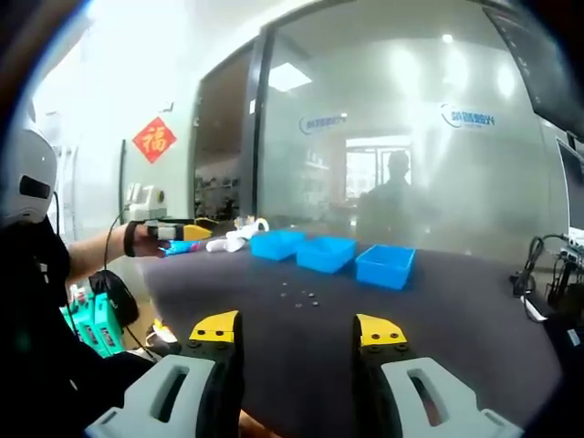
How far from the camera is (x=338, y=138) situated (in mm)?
757

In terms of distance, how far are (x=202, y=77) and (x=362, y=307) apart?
2.25 m

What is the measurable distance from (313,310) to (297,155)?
756 millimetres

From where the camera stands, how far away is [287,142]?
0.91 m

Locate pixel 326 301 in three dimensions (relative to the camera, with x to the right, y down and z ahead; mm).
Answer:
(43, 136, 327)

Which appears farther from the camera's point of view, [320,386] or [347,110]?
[347,110]

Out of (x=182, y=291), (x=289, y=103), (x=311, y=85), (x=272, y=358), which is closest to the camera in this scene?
(x=272, y=358)

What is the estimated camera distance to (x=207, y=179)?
1498mm

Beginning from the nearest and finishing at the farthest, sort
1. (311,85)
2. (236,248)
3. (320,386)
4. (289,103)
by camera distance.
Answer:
(320,386)
(236,248)
(311,85)
(289,103)

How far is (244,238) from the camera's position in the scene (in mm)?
776

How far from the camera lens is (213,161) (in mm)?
1407

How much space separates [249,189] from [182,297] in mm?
803

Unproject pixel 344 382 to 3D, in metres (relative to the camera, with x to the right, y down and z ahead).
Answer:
(0.044, 0.165, 0.150)

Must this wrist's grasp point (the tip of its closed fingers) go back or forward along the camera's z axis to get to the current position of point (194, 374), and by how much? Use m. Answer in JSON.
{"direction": "back", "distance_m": 0.083}

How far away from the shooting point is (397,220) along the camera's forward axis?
0.67m

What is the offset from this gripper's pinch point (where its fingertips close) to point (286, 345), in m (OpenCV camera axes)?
(-0.031, 0.098, 0.087)

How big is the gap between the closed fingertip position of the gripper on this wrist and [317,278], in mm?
304

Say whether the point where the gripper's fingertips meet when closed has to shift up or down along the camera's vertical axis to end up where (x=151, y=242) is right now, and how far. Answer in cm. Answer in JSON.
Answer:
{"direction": "up", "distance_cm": 2.4}

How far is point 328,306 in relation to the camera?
0.31 meters

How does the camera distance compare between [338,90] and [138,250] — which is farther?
[338,90]

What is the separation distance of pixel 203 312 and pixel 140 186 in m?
0.25

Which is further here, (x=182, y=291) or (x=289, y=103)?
(x=289, y=103)

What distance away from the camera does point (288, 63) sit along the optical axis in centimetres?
82.2

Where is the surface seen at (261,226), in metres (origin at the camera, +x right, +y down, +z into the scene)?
(-0.220, 0.006, 1.028)

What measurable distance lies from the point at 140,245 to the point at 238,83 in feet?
4.68

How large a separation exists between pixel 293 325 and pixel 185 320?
172 millimetres

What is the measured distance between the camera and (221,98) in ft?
4.14
